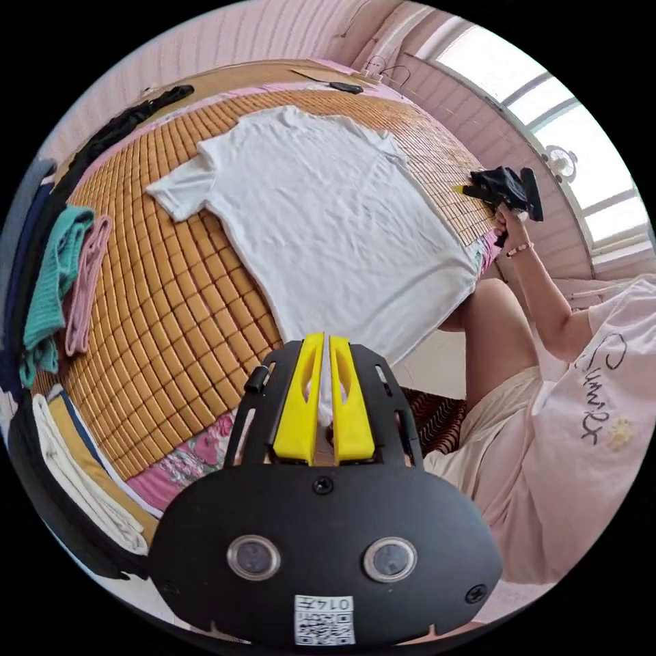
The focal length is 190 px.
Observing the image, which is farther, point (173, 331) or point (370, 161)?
point (370, 161)

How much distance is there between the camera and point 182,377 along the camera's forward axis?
0.23m

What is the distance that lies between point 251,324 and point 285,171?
1.076 ft

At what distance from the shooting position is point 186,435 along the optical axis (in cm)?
22.6

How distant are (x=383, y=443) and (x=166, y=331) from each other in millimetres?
321

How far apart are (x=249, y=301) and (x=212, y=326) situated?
0.224 ft

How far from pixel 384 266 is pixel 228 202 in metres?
0.32

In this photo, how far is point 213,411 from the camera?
9.55 inches

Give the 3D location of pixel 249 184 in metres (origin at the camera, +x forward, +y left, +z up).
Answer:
(0.289, 0.156, 0.291)

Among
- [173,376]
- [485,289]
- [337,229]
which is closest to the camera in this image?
[173,376]

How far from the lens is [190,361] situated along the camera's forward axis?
240 millimetres

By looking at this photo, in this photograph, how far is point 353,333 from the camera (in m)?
0.31

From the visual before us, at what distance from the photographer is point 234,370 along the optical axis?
25.8 centimetres

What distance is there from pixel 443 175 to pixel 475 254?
31.7 centimetres

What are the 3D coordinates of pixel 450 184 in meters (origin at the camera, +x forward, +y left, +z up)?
(0.469, -0.420, 0.520)

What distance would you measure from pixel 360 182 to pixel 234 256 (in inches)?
12.61

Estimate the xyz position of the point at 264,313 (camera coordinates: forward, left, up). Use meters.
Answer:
(0.281, 0.099, 0.031)

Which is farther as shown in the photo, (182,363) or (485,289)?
(485,289)

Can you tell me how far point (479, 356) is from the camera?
15.98 inches

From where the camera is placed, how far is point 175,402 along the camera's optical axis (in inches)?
8.95

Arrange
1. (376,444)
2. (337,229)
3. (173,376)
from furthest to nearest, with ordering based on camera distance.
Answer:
(337,229) → (173,376) → (376,444)

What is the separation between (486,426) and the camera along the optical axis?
295 mm

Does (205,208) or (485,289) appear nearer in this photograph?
(205,208)
